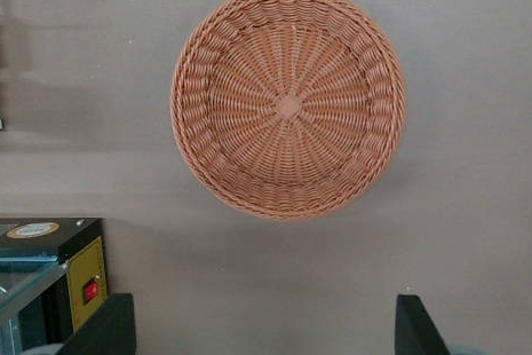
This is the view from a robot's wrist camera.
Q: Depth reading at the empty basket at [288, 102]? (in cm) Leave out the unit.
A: 59.2
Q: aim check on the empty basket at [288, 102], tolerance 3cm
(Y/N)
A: N
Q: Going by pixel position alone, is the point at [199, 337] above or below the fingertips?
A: below
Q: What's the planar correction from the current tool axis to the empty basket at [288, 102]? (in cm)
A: left by 0.2; up by 5.5
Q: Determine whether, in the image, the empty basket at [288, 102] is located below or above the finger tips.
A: above
